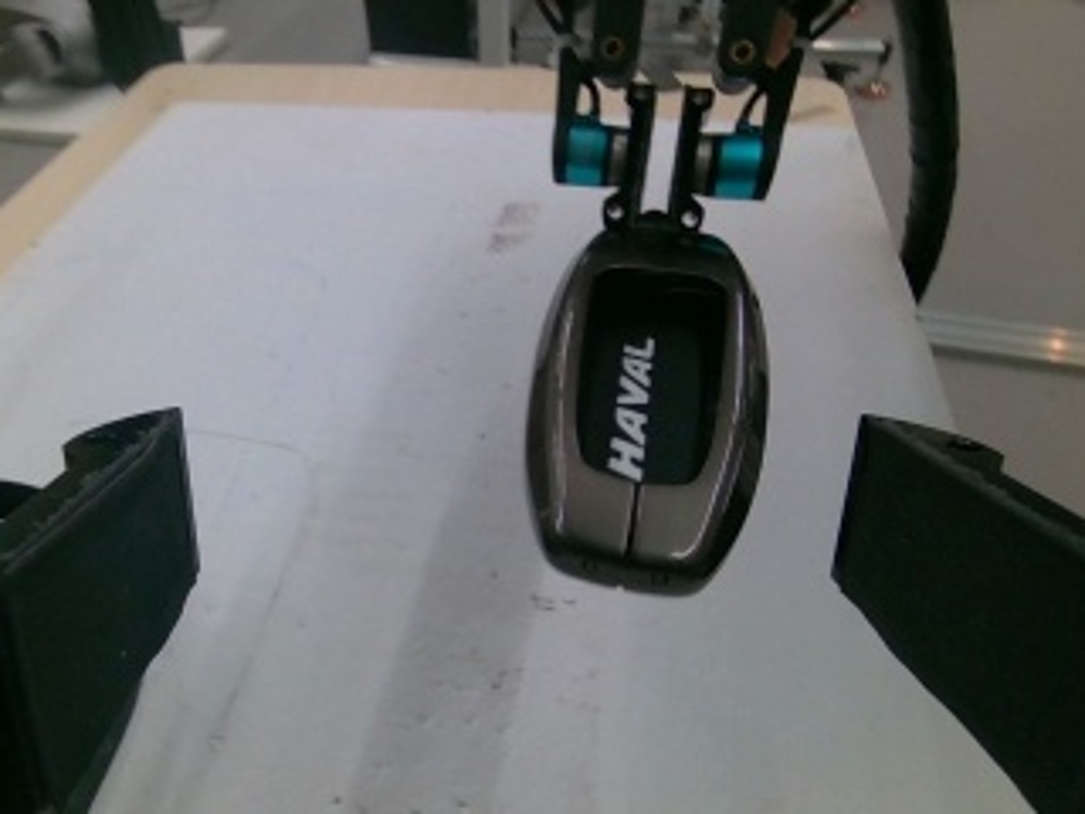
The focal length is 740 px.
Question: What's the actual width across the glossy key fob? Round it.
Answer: Around 4 cm.

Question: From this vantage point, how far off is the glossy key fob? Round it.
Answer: Around 14 cm.

